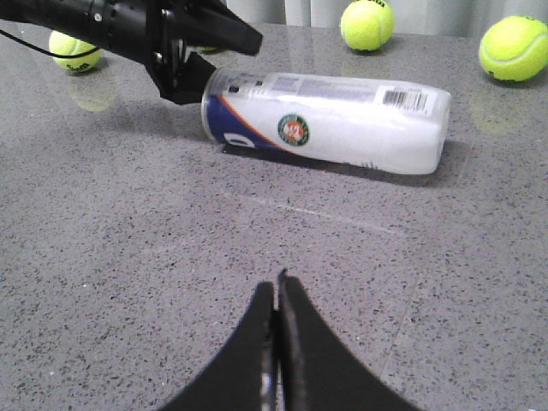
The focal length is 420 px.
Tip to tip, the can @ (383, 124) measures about 0.207 m.
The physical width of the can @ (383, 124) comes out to 0.069 m.
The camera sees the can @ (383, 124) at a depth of 0.323 m.
